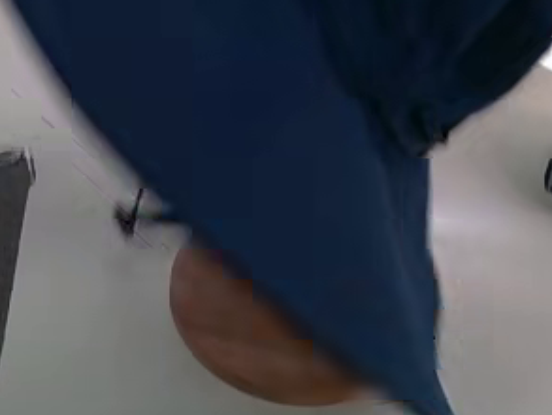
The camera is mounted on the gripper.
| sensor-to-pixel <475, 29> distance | 29 centimetres |
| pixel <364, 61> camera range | 29 centimetres |
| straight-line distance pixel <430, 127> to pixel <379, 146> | 3 centimetres |
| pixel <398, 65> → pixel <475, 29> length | 3 centimetres |
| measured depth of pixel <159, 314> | 41 centimetres |
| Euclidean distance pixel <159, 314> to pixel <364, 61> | 20 centimetres |
